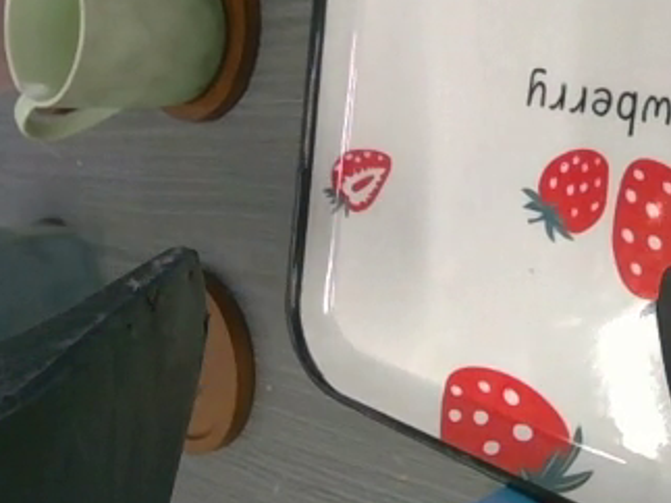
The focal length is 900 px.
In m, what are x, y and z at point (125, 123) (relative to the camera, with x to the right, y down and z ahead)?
(-0.135, -0.085, 0.605)

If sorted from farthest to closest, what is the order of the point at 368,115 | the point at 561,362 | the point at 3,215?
the point at 3,215, the point at 368,115, the point at 561,362

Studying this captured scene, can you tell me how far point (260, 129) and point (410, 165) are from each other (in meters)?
0.117

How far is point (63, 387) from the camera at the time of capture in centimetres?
9.9

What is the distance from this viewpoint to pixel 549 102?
0.360 meters

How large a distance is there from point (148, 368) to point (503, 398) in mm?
289

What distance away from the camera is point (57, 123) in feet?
1.751

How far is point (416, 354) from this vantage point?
1.404 feet

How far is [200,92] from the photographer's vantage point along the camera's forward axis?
51.7 centimetres

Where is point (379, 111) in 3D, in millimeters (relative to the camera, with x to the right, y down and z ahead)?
(22, -68, 431)

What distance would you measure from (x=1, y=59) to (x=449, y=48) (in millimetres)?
347

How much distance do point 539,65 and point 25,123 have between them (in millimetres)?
300

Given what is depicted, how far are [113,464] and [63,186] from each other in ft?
1.937

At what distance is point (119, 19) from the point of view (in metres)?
0.452

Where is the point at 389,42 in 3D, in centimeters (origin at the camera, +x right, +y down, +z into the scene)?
(2.6, -9.9, 42.1)

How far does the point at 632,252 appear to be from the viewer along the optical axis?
33.9cm

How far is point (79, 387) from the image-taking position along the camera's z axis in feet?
0.337

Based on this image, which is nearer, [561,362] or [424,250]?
[561,362]

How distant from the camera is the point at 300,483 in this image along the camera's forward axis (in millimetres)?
508

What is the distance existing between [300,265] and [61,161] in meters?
0.278

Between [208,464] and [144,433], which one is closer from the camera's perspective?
[144,433]

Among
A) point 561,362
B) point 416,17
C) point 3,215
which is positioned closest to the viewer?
point 561,362
